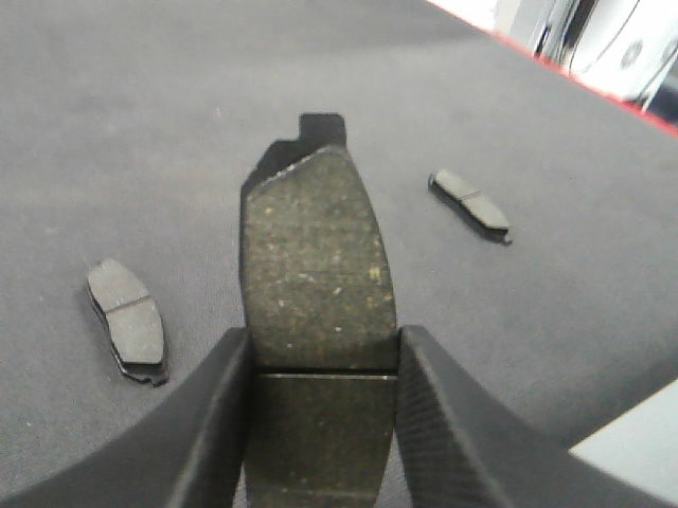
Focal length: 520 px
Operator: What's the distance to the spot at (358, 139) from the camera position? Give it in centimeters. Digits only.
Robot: 61.4
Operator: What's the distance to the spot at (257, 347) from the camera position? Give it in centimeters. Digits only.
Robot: 11.8
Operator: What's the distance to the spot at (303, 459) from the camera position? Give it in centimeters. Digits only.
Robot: 12.3
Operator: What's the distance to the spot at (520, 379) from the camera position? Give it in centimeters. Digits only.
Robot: 39.1
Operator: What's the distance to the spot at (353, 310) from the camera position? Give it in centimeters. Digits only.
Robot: 11.8
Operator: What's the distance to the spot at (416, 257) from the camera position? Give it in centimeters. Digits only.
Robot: 47.1
